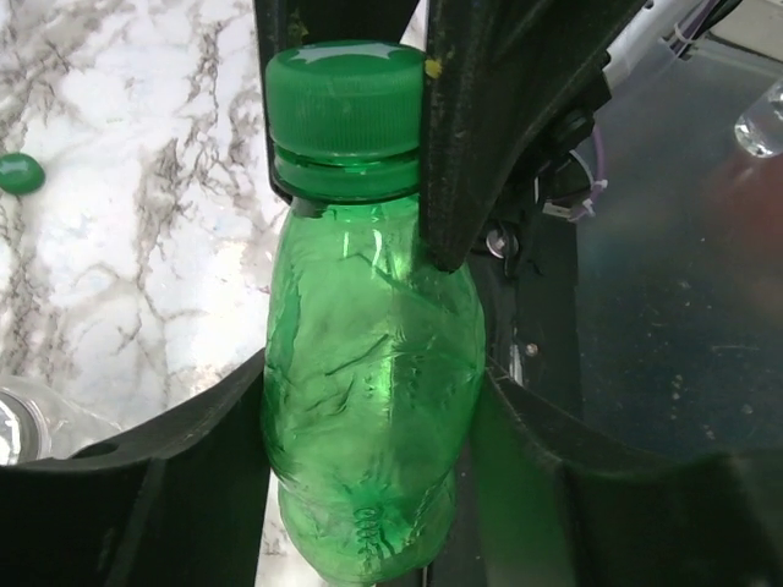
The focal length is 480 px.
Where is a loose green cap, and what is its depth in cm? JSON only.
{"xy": [18, 173], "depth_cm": 34.0}
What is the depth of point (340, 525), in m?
0.123
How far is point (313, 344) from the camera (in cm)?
9.8
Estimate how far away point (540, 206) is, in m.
0.457
